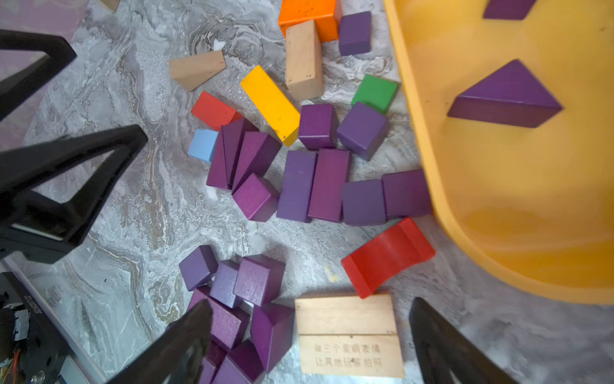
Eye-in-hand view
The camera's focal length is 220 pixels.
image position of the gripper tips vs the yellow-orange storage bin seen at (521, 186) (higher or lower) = lower
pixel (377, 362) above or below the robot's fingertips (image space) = below
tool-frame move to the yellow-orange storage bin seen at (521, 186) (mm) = 151 to the right, then 21 up, then 76 forward
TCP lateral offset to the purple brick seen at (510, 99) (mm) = 130 to the right
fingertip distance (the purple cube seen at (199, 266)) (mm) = 160
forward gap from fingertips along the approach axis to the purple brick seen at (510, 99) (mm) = 87
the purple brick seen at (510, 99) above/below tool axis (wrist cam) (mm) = 74 up
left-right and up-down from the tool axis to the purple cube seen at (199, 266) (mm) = 108 to the left, then 71 down
